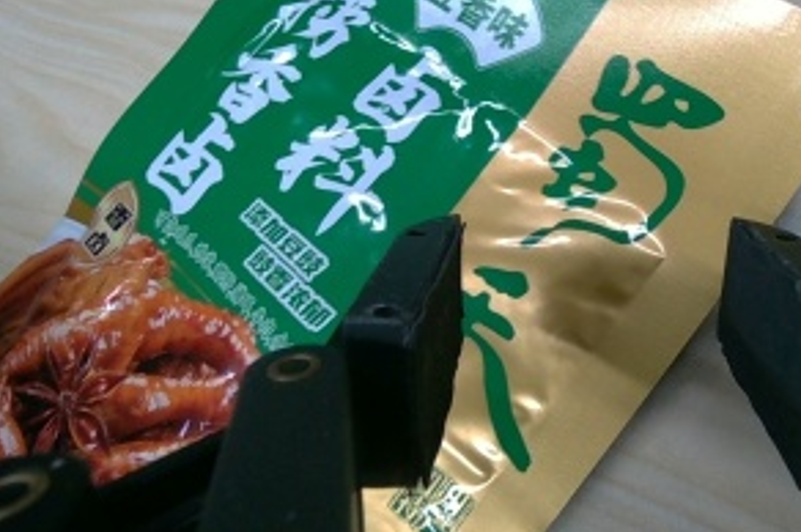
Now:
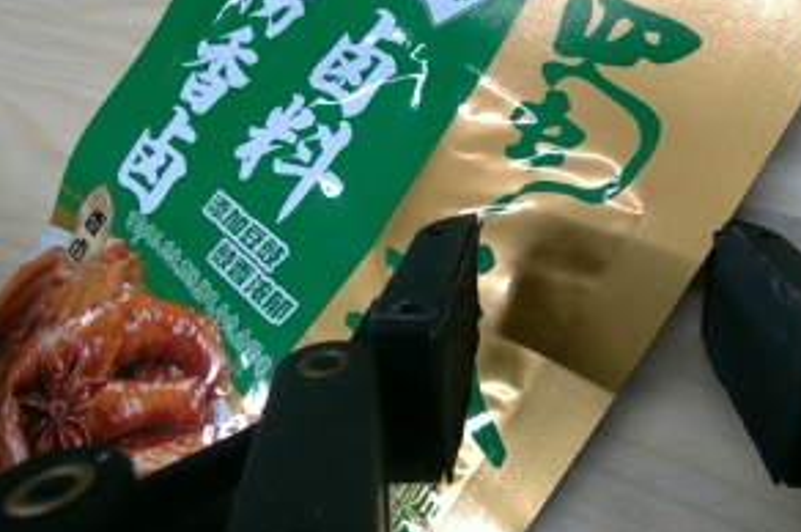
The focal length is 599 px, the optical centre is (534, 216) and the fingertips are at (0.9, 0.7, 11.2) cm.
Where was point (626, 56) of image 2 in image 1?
[658, 118]
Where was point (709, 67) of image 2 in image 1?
[730, 136]
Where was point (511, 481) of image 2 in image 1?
[534, 485]
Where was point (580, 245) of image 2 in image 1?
[607, 279]
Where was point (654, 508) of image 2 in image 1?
[663, 514]
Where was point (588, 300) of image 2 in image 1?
[612, 327]
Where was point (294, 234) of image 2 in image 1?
[334, 247]
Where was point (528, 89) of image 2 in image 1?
[566, 136]
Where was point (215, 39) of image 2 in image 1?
[256, 53]
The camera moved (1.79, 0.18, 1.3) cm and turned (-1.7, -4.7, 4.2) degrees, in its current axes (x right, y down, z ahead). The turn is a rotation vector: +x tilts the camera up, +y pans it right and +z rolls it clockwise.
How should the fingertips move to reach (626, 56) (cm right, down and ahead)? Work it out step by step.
In image 1: (658, 118)
Lens distortion: small
With the camera's turn undone = (658, 118) rotated by (1.7, 4.7, -4.2) degrees = (703, 87)
Shift in x = 703 - 626 = 77 px
Pixels from centre = 703 - 534 = 169 px
Depth = (focal length * move right - pixels from centre * move ahead) / shift = (599 * 1.79 - 169 * 1.3) / 77 = (1072.21 - 219.7) / 77 = 852.51 / 77 = 11.1 cm
Right of the camera = (x - centre x) * depth / focal length = (626 - 534) * 11.1 / 599 = 1.7 cm
Down from the camera = (y - centre y) * depth / focal length = (56 - 216) * 11.1 / 599 = -3.0 cm
From the fingertips = (right, down, depth) - fingertips = (1.7, -3.0, 11.1) - (0.9, 0.7, 11.2) = (0.8, -3.7, -0.1) cm
Between the fingers? no
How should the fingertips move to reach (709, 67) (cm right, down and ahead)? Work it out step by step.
In image 1: (730, 136)
Lens distortion: small
With the camera's turn undone = (730, 136) rotated by (1.7, 4.7, -4.2) degrees = (780, 99)
Shift in x = 780 - 709 = 71 px
Pixels from centre = 780 - 534 = 246 px
Depth = (focal length * move right - pixels from centre * move ahead) / shift = (599 * 1.79 - 246 * 1.3) / 71 = (1072.21 - 319.8) / 71 = 752.41 / 71 = 10.6 cm
Right of the camera = (x - centre x) * depth / focal length = (709 - 534) * 10.6 / 599 = 3.1 cm
Down from the camera = (y - centre y) * depth / focal length = (67 - 216) * 10.6 / 599 = -2.6 cm
From the fingertips = (right, down, depth) - fingertips = (3.1, -2.6, 10.6) - (0.9, 0.7, 11.2) = (2.2, -3.3, -0.6) cm
Between the fingers? no
